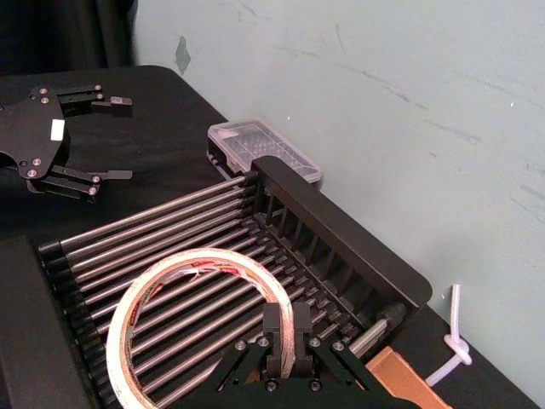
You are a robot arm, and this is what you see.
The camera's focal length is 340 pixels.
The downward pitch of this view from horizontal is 40 degrees.
